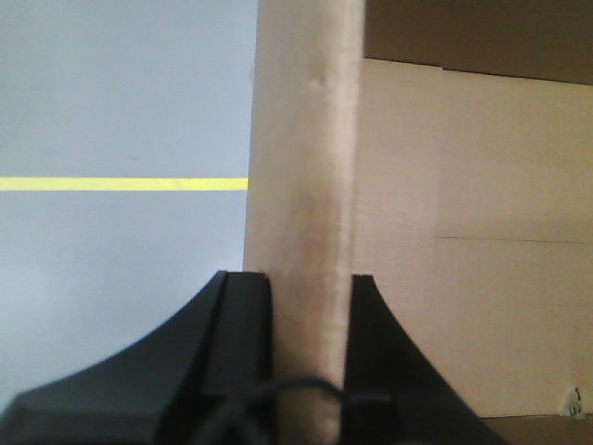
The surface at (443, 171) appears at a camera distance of 33.1 centimeters.
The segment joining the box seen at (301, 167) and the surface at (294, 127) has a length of 1.3 centimeters.
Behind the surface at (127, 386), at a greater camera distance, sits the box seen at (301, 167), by 2.4 centimeters.
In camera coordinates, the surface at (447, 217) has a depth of 34.0 centimeters.
